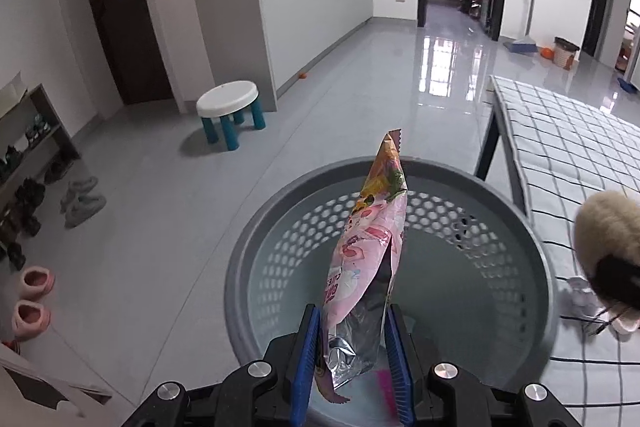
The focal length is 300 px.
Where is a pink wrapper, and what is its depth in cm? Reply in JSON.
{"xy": [361, 275], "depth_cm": 11.4}
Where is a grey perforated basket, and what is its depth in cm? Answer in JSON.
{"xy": [473, 288], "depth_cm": 32.4}
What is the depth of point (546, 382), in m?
0.172
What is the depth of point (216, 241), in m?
0.830
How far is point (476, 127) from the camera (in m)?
1.211
